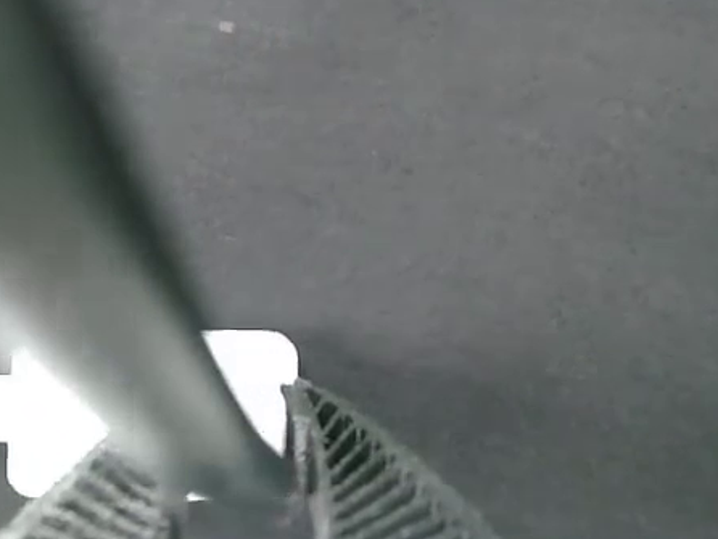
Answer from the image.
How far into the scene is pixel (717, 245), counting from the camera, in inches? 5.6 in
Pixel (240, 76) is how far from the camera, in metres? 0.141 m
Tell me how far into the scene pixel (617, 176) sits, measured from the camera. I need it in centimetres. 14.2 cm
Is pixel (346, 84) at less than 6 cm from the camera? No
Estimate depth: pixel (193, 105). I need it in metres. 0.140 m
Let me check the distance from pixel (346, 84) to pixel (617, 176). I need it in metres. 0.054 m
